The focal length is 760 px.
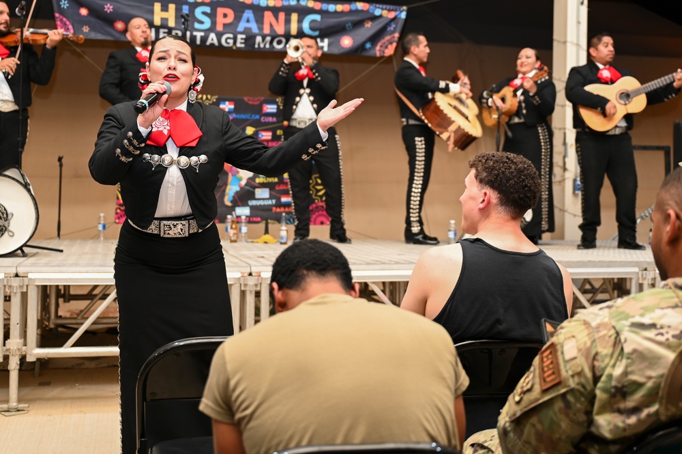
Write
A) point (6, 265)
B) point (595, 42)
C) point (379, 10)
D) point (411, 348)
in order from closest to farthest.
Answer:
point (411, 348) < point (6, 265) < point (595, 42) < point (379, 10)

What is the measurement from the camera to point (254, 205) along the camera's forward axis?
26.5ft

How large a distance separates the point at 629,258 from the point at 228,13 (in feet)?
14.2

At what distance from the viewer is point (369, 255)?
17.8 ft

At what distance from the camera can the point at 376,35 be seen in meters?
7.91

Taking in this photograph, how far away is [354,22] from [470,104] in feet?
5.23

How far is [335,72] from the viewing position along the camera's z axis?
23.1 feet

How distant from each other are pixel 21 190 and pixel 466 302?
11.8ft

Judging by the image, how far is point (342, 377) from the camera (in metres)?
1.30

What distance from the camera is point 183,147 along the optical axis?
274 cm

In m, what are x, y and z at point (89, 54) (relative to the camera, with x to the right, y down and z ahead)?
(-2.61, -1.78, 7.86)

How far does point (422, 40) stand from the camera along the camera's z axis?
22.1 ft

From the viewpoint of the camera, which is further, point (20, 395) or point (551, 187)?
point (551, 187)

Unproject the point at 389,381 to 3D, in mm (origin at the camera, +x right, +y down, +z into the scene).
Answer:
(85, 268, 1321)

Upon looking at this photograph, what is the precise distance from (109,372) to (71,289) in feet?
9.30

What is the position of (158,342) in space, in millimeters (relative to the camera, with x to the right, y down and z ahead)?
(-656, 414, 2730)

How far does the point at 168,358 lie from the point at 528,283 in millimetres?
997

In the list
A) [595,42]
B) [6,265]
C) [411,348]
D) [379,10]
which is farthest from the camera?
[379,10]

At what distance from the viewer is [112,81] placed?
662 cm

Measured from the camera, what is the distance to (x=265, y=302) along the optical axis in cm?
452

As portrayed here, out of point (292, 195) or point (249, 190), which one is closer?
point (292, 195)

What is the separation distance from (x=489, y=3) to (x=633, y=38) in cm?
188

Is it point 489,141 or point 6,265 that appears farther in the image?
point 489,141
